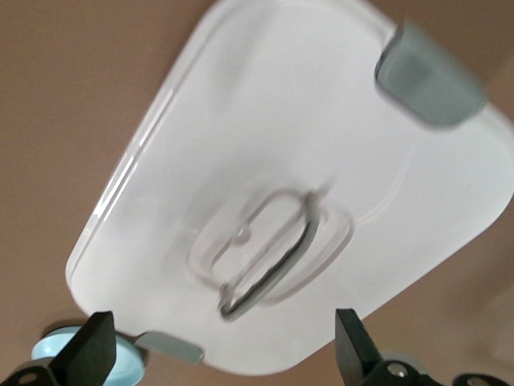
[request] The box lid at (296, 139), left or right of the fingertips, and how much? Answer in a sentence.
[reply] It's 3.9 centimeters to the right.
